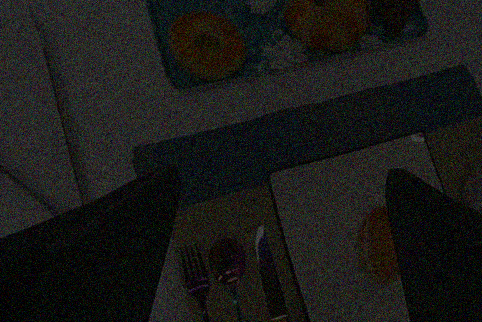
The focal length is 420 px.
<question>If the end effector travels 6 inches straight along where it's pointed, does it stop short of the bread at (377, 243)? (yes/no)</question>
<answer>no</answer>
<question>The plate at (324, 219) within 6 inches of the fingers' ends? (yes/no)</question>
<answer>no</answer>
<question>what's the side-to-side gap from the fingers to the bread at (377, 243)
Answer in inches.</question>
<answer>3.6 inches right</answer>
